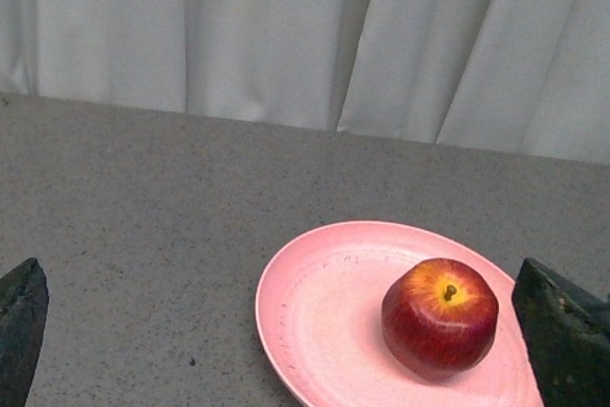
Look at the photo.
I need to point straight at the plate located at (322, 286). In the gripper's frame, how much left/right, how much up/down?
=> Right: 77 mm, down: 259 mm.
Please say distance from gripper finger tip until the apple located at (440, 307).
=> 319 mm.
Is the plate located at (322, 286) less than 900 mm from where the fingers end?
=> Yes.
